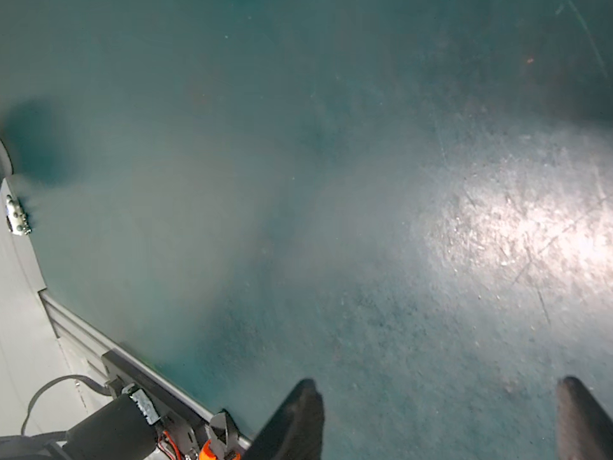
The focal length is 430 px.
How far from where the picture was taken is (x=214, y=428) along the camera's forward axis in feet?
1.333

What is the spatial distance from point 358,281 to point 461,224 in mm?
70

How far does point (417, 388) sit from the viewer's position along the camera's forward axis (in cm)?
20.8

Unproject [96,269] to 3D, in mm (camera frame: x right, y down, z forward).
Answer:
(-201, 31, 522)

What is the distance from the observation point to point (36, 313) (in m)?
0.766

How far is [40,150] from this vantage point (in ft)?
1.696

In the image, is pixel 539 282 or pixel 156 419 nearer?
pixel 539 282

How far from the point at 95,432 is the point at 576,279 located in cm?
48.0

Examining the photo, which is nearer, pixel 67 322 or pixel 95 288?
pixel 95 288

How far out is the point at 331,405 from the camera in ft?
0.893

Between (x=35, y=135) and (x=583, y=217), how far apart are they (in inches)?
20.84

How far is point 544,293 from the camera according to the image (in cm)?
13.7

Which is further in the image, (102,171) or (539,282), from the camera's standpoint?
(102,171)

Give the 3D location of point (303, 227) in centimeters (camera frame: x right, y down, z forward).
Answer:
(0.1, -0.2, 22.8)

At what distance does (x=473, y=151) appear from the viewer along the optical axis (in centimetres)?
13.7

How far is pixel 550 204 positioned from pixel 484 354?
0.071 meters

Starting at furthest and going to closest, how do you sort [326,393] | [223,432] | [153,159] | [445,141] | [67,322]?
[67,322] > [223,432] > [153,159] > [326,393] > [445,141]

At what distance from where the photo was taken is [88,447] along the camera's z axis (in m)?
0.485

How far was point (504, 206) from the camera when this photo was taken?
136 mm

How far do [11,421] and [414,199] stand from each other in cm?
81.4

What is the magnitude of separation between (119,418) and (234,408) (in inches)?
6.69

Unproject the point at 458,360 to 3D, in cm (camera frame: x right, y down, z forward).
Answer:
(6.5, 5.2, 18.0)

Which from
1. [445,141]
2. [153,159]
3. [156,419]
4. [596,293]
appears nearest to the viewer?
[596,293]
